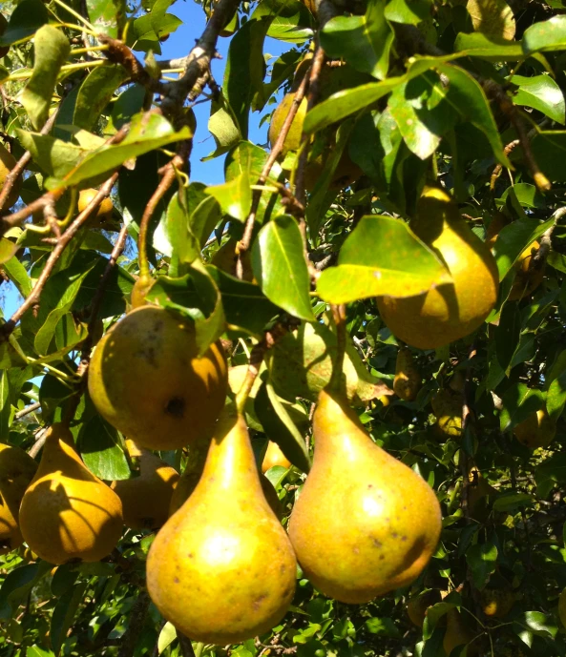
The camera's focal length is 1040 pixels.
How much is the distance from the dark green leaf at column 283, row 266 to the pear stem at column 339, row 346?

5.8 centimetres

I want to know how far the green leaf at column 126, row 150 is from the camera.

47.7 centimetres

Let me know the depth of the dark green leaf at column 283, row 266.

51.9 centimetres

How far back from the lens is the ripe pear at column 223, row 550?

49.5 centimetres

